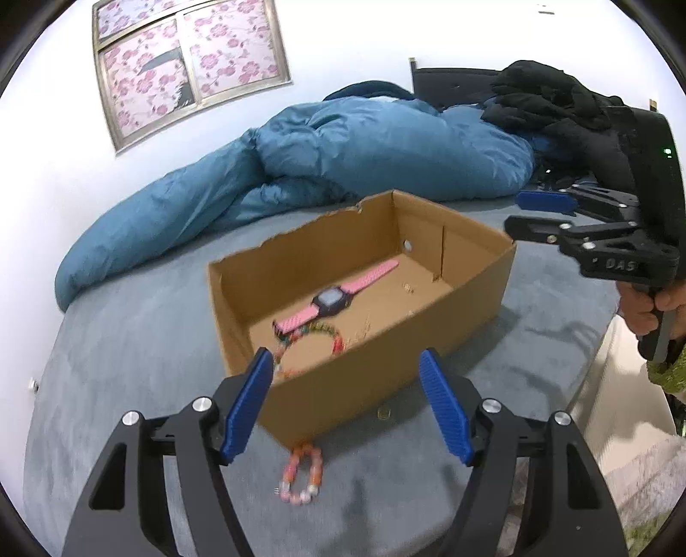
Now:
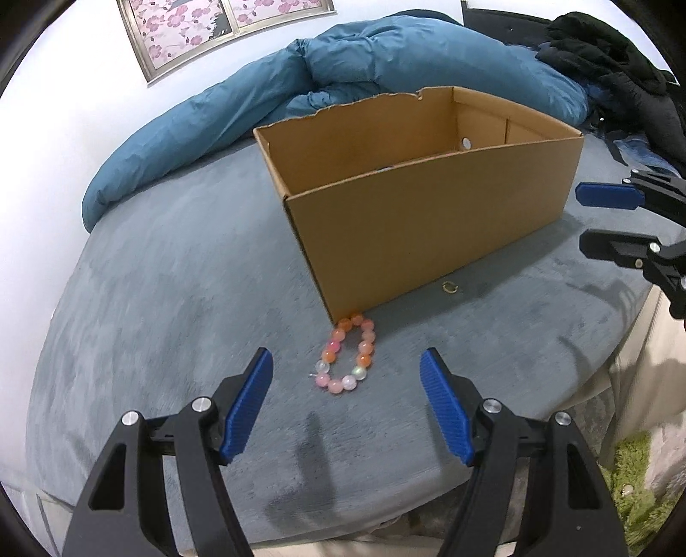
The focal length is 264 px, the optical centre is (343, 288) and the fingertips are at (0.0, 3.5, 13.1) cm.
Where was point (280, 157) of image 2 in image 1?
[230, 289]
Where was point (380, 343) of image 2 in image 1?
[326, 466]
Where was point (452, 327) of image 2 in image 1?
[384, 449]
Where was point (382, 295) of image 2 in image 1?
[325, 429]
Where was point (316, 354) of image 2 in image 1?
[278, 475]
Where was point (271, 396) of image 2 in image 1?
[250, 505]
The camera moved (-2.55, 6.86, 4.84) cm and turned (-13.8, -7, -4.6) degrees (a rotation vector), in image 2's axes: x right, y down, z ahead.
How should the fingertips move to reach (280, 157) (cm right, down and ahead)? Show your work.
In image 1: (230, 289)
Lens distortion: too large to triangulate
Estimated depth ~ 28.9 cm
Right of the camera ~ -7.8 cm
Down from the camera ~ -16.2 cm
Offset = (right, down, depth) - fingertips = (-7.8, -16.2, 28.9) - (0.0, 3.5, 13.1) = (-7.8, -19.7, 15.8) cm
Would closing now pinch that exact spot? no
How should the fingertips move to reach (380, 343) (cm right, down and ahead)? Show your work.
In image 1: (326, 466)
Lens distortion: too large to triangulate
Estimated depth ~ 18.4 cm
Right of the camera = (x - centre x) * depth / focal length = (380 - 343) * 18.4 / 264 = 2.6 cm
Down from the camera = (y - centre y) * depth / focal length = (343 - 288) * 18.4 / 264 = 3.8 cm
Offset = (right, down, depth) - fingertips = (2.6, 3.8, 18.4) - (0.0, 3.5, 13.1) = (2.6, 0.3, 5.3) cm
Would closing now pinch that exact spot? no
